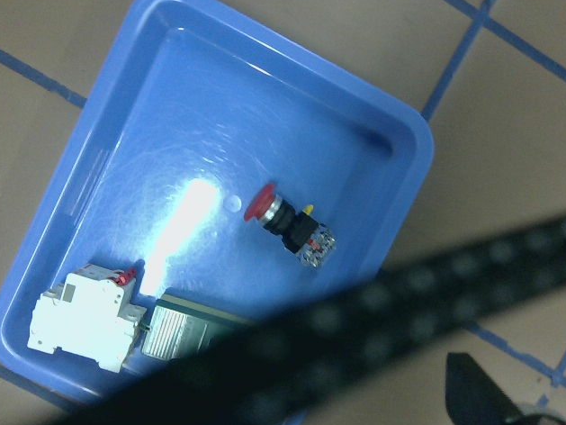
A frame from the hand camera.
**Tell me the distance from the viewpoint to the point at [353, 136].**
356 mm

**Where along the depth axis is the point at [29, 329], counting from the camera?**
327 mm

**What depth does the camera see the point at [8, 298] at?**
309 mm

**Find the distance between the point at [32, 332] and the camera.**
308 mm

